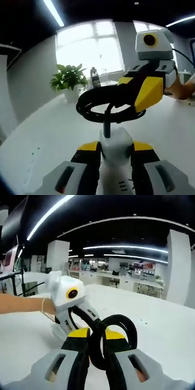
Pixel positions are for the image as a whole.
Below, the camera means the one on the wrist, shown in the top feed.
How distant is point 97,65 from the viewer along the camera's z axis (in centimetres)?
214.0

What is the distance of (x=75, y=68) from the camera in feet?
2.647

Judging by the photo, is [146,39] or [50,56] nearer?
[146,39]

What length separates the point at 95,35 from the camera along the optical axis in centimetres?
192.3

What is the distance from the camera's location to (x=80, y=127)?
0.982 ft

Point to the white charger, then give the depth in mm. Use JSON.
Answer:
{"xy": [116, 146], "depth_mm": 82}

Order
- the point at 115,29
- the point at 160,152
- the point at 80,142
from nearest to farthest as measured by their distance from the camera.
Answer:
the point at 160,152 < the point at 80,142 < the point at 115,29

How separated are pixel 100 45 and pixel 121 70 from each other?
3.006 ft

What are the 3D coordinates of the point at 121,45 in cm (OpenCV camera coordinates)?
(59.9, -145.2, 201.4)

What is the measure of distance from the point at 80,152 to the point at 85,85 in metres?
0.879

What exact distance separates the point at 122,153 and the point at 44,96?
2608mm

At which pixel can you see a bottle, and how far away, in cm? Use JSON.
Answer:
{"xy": [95, 77], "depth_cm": 77.3}

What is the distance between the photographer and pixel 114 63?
2164 millimetres

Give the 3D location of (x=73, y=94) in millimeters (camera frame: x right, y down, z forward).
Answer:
(-218, -25, 754)

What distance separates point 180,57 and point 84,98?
2.967 m

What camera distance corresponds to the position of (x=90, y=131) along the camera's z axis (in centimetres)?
26.3

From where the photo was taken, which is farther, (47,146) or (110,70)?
(110,70)

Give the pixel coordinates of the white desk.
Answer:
(190,134)

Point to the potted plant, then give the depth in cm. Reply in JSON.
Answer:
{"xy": [68, 79], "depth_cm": 71.1}

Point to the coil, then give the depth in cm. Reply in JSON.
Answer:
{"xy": [101, 107], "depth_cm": 42.7}

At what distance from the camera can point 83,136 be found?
0.242 metres

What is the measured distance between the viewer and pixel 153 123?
0.658ft
